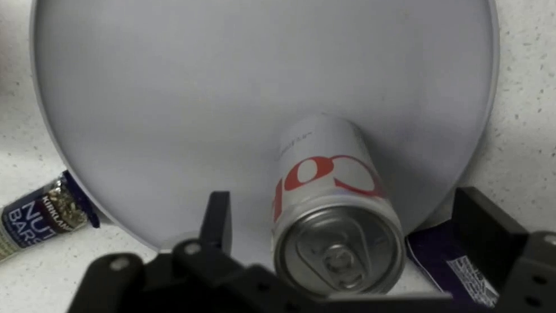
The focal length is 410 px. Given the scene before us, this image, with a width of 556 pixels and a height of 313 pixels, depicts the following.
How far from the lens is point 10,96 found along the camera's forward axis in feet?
0.87

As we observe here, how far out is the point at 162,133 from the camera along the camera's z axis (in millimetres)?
264

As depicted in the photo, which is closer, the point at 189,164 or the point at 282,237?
the point at 282,237

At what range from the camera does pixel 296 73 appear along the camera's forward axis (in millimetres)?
244

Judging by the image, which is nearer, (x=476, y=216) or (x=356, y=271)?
(x=476, y=216)

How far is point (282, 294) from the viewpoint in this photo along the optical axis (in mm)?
86

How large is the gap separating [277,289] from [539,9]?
0.23 metres

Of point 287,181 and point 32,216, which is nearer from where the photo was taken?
point 287,181

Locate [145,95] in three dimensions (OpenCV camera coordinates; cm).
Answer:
(-8.3, -3.8, 25.5)

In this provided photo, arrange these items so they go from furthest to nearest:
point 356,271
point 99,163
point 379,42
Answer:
point 99,163 → point 379,42 → point 356,271

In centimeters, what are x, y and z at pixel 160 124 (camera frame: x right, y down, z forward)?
(-7.5, -2.1, 26.2)

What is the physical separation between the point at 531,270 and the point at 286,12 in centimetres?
18.1

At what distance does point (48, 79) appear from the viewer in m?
0.24

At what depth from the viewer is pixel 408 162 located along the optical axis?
0.26 m

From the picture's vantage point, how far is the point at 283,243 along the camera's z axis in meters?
0.16

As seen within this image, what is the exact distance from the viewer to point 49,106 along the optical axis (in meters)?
0.25

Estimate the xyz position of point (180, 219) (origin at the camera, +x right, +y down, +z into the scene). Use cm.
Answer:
(-6.9, 4.4, 28.7)

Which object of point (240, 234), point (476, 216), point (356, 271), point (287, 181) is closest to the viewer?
point (476, 216)

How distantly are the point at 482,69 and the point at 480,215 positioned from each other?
0.399 feet

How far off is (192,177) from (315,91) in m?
0.10

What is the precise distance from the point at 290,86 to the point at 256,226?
0.338ft

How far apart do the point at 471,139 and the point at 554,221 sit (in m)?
0.09

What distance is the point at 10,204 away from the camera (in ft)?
0.95
